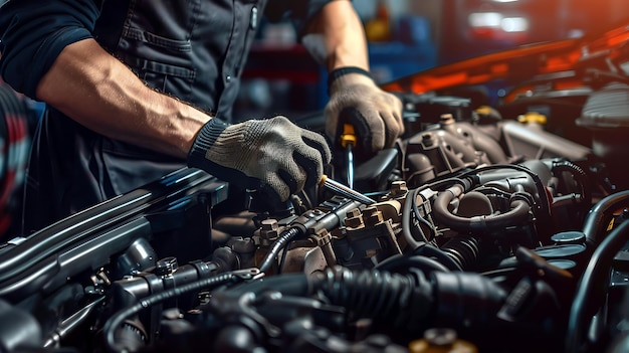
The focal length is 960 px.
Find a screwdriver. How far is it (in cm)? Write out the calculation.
Position in the image: (349, 151)
Edges: (346, 123), (351, 188)
Span in pixels = √((351 - 346)² + (188 - 123)²) = 65 px
Physical span ≈ 10.3 cm
Distance from the camera = focal length · physical span / span in pixels = 960 · 10.3 / 65 = 152.1 cm
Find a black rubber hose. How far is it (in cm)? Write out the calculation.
Position in the image: (378, 295)
Edges: (310, 279), (431, 306)
Span in pixels = √((431 - 310)² + (306 - 279)²) = 124 px
Physical span ≈ 12.8 cm
Distance from the camera = focal length · physical span / span in pixels = 960 · 12.8 / 124 = 99.1 cm
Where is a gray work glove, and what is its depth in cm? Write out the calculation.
Position in the image: (261, 154)
Edges: (192, 147), (329, 162)
Span in pixels = √((329 - 192)² + (162 - 147)²) = 138 px
Physical span ≈ 18.9 cm
Distance from the camera = focal length · physical span / span in pixels = 960 · 18.9 / 138 = 131.5 cm
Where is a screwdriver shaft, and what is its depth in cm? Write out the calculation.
Position in the image: (345, 190)
Edges: (321, 179), (375, 202)
Span in pixels = √((375 - 321)² + (202 - 179)²) = 59 px
Physical span ≈ 8.1 cm
Distance from the camera = focal length · physical span / span in pixels = 960 · 8.1 / 59 = 131.8 cm
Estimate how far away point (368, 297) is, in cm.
98.7
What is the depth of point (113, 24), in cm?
155.3
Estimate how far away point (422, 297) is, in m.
0.990
